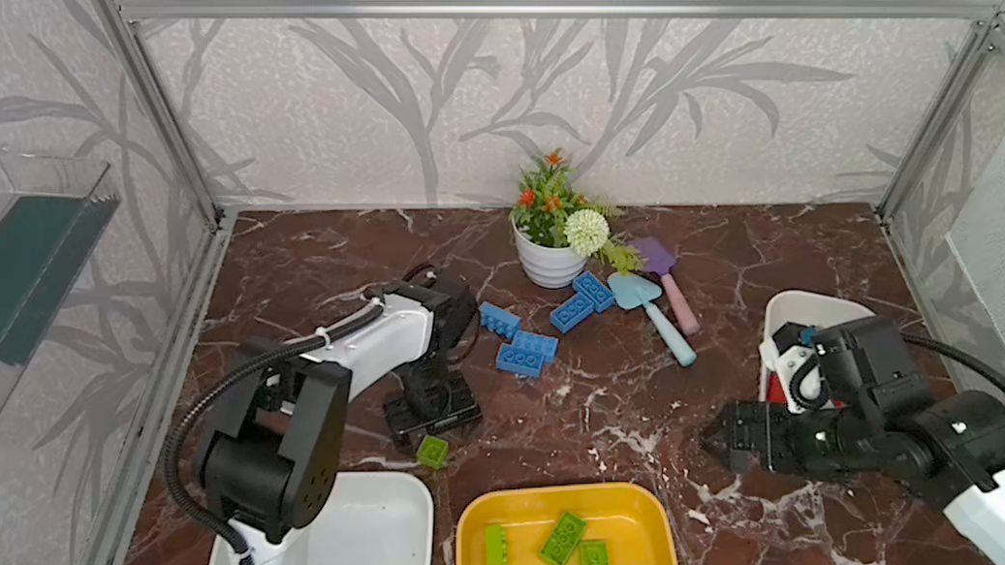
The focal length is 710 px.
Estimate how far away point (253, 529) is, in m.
0.553
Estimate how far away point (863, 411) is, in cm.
60.0
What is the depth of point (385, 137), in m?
1.158
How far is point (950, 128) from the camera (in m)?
1.100
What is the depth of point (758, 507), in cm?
90.1
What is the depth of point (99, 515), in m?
0.946
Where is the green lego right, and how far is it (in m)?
(559, 544), 0.851 m
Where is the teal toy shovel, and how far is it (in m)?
(630, 292), 1.097 m
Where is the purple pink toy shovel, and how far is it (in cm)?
(656, 257), 116.2 cm
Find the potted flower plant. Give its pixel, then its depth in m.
(559, 231), 1.013 m
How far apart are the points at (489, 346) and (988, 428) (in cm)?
66.1
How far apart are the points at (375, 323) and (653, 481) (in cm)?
47.0
